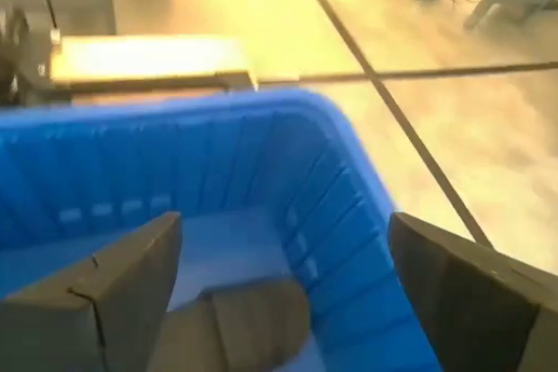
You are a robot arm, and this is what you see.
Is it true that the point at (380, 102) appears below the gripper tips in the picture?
No
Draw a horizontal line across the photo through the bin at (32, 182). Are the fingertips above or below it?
Below
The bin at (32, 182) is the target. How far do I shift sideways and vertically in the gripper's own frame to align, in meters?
0.191 m left, 0.052 m down
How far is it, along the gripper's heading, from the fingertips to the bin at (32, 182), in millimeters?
Roughly 176 mm
